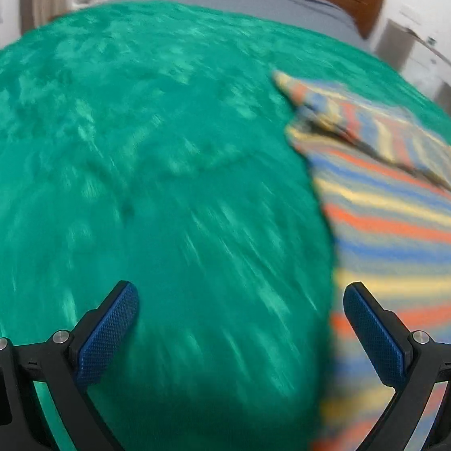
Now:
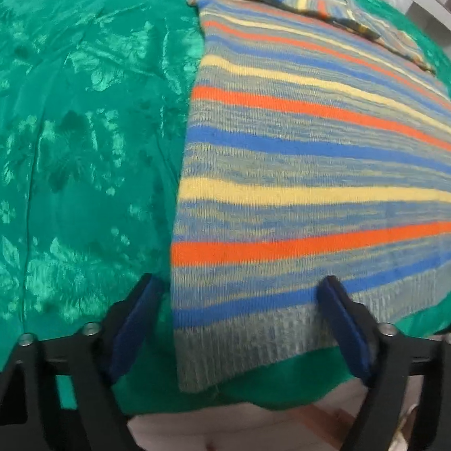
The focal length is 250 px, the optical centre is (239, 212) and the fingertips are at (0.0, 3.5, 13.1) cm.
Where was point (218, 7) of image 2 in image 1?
[329, 168]
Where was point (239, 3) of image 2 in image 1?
[339, 153]
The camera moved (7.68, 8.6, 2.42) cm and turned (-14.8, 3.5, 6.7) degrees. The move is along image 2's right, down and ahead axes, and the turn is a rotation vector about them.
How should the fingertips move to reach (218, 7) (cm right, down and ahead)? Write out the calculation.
In image 1: (329, 168)
Lens distortion: too large to triangulate
Depth ~ 17.0 cm
Right of the camera ~ -1.9 cm
Down from the camera ~ -18.6 cm
Offset = (right, down, depth) - fingertips = (-1.9, -18.6, 17.0) - (0.0, 3.5, 13.1) = (-1.9, -22.1, 3.9) cm
Between the fingers? no
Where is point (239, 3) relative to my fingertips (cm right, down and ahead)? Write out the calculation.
In image 1: (339, 153)
Lens distortion: too large to triangulate
Depth ~ 18.5 cm
Right of the camera ~ 0.0 cm
Down from the camera ~ -20.8 cm
Offset = (right, down, depth) - fingertips = (0.0, -20.8, 18.5) - (0.0, 3.5, 13.1) = (0.0, -24.3, 5.4) cm
Between the fingers? no
